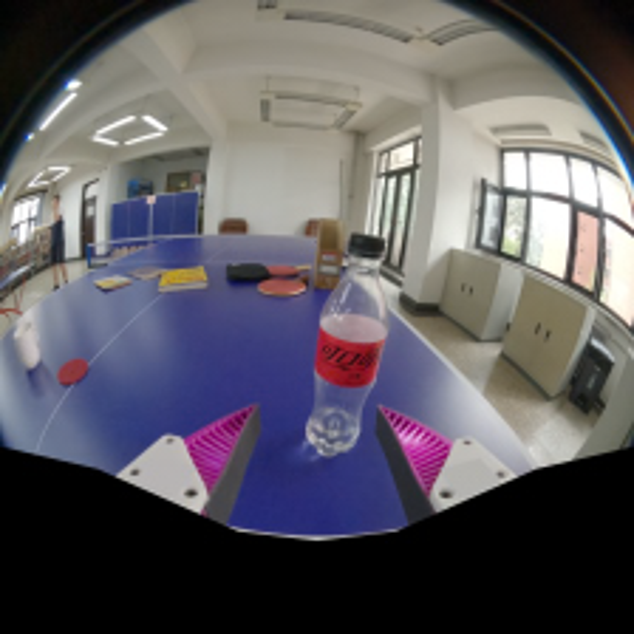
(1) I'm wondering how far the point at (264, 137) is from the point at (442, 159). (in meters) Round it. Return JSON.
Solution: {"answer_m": 4.8}
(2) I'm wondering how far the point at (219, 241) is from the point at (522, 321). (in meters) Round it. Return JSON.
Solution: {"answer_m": 3.0}
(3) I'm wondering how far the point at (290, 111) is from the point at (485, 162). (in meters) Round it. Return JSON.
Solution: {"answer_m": 4.3}
